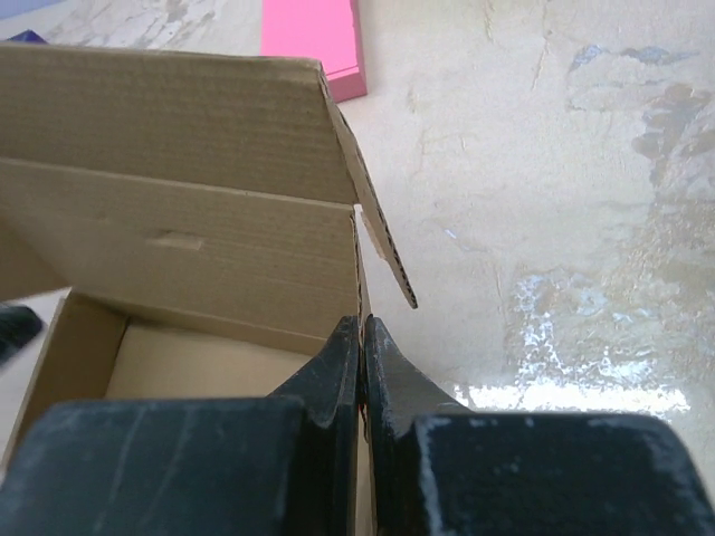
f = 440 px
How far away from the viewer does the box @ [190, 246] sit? 16.1 centimetres
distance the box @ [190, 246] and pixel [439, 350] 14.7 centimetres
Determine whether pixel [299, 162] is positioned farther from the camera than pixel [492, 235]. No
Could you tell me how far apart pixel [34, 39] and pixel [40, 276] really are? 39.4 centimetres
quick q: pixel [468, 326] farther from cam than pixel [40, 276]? Yes
